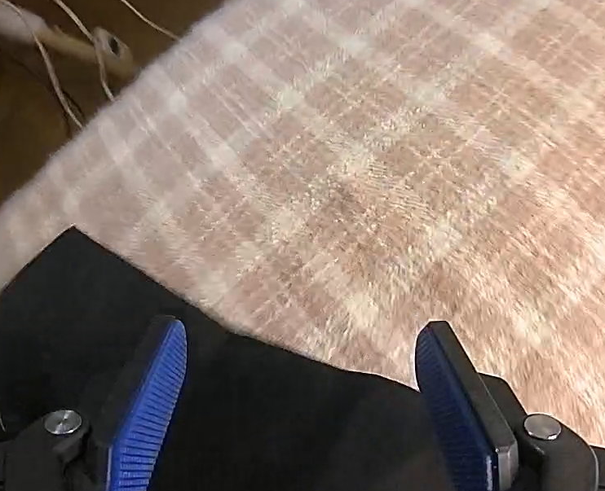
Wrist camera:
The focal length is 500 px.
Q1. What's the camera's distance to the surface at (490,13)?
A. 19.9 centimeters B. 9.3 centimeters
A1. A

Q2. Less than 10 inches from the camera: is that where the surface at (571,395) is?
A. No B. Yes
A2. B

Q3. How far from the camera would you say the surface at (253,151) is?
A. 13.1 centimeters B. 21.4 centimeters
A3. B

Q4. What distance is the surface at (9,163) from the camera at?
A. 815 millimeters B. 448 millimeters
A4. A

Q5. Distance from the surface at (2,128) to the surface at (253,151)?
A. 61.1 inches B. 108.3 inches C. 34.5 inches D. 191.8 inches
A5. C

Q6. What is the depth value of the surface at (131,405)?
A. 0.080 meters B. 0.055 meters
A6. A

